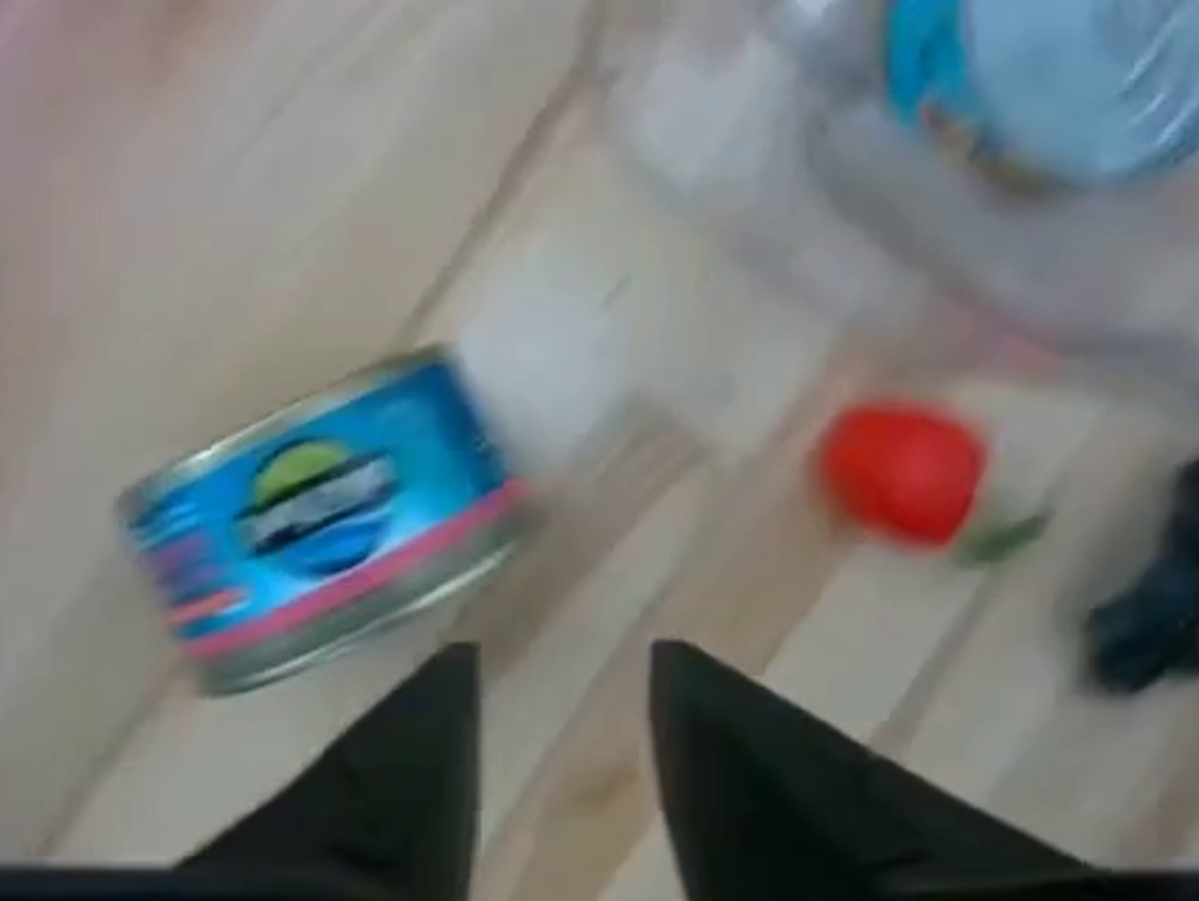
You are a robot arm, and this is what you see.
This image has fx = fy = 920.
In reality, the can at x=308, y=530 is 4 centimetres wide.
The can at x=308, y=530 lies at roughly 16 centimetres from the camera.
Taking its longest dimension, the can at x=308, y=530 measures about 7 centimetres.
